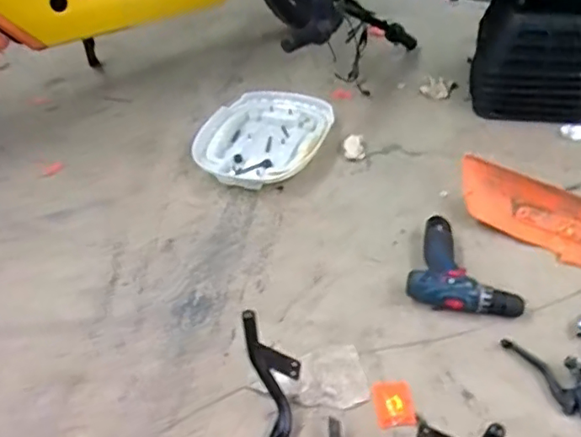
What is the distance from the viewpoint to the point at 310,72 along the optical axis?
59.97 inches

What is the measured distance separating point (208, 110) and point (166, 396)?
0.759 m

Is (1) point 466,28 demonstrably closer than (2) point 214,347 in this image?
No

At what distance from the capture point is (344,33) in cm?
149.8

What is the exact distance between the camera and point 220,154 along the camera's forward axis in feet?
4.162

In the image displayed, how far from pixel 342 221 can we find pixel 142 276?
0.382m

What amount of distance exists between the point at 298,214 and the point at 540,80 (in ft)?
2.015

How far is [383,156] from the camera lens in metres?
1.295

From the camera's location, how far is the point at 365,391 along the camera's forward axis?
2.828ft

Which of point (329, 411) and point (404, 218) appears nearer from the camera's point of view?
point (329, 411)

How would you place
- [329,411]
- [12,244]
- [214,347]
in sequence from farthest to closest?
[12,244], [214,347], [329,411]

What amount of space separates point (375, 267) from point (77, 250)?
0.537 m

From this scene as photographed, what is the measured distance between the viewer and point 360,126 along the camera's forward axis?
1.359 meters

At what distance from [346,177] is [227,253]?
313 mm

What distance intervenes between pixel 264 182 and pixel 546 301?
0.568 metres

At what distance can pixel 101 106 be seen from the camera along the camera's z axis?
1445 mm

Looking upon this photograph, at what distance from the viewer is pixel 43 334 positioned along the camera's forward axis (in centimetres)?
94.4

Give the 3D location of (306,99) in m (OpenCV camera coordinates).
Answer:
(0.037, -0.281, 1.402)

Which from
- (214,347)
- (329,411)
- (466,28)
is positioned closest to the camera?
(329,411)

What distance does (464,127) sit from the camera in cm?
137.1

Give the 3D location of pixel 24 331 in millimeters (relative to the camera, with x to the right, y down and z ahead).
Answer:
(-423, 180, 946)

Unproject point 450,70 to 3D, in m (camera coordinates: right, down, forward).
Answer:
(0.459, -0.423, 1.702)
